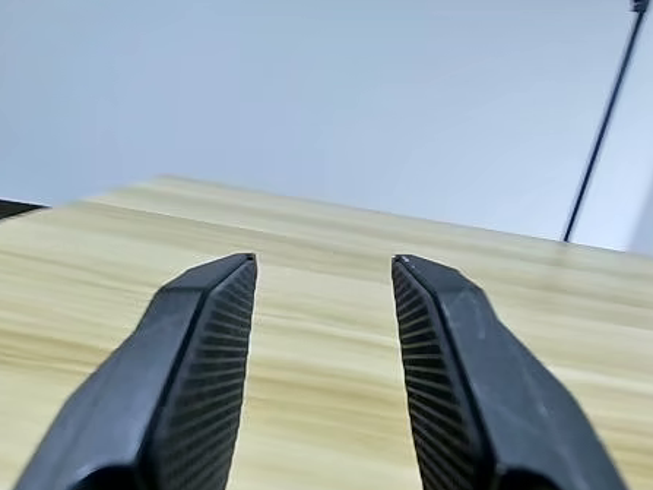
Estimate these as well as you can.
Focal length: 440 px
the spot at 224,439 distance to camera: 3.1in
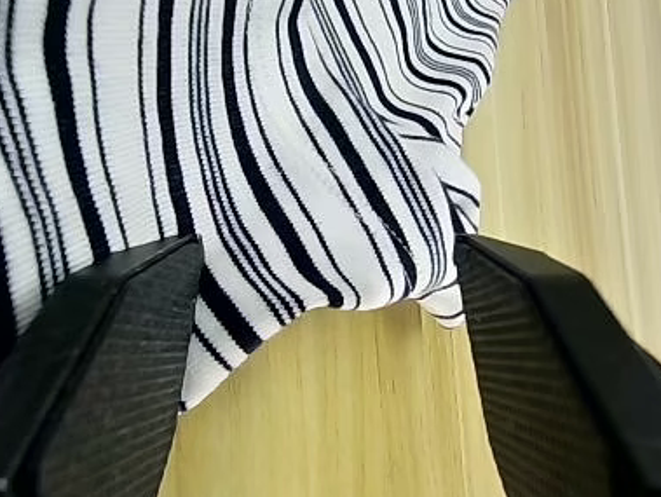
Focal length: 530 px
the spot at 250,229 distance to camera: 4.3in
